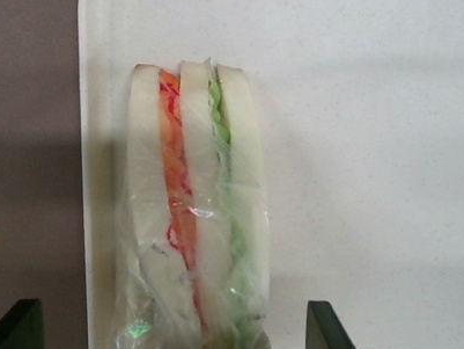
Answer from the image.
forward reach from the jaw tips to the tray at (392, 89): 44 mm
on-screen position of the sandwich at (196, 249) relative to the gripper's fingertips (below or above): above
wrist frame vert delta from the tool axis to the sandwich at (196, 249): up 27 mm
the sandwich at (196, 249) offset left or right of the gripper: right 7 mm
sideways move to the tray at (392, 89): right 91 mm
